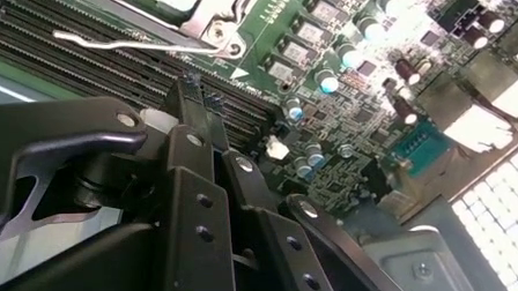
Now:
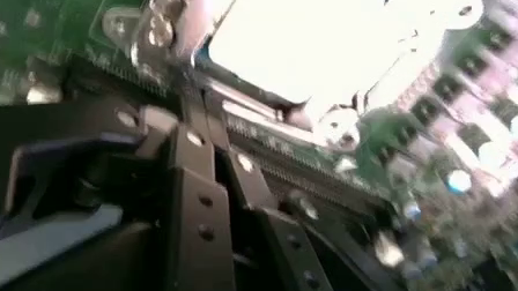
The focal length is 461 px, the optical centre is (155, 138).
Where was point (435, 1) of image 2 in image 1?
out of view
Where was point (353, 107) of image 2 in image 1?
[233, 17]
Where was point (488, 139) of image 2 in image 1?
[352, 46]
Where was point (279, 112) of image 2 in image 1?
[175, 24]
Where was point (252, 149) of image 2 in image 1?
[156, 58]
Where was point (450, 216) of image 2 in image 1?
[333, 120]
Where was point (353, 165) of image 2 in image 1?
[244, 73]
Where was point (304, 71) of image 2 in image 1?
out of view
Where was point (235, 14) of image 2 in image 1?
out of view
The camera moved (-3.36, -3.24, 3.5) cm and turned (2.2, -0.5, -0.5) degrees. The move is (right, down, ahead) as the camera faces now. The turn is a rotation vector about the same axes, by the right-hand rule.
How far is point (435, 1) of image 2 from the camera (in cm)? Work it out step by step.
In image 1: out of view, so can't triangulate
Estimated depth ~ 13.7 cm
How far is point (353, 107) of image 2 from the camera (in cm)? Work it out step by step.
In image 1: (233, 17)
Lens distortion: small
Without the rotation = (233, 17) rotated by (-2.2, 0.5, 0.5) degrees = (237, 36)
Parallax in x = 237 - 353 = -116 px
Pixels from centre = 237 - 155 = 82 px
Depth = (focal length * move right - pixels from centre * move ahead) / parallax = (461 * (-3.36) - 82 * 3.5) / (-116) = (-1548.96 - 287) / (-116) = -1835.96 / (-116) = 15.8 cm
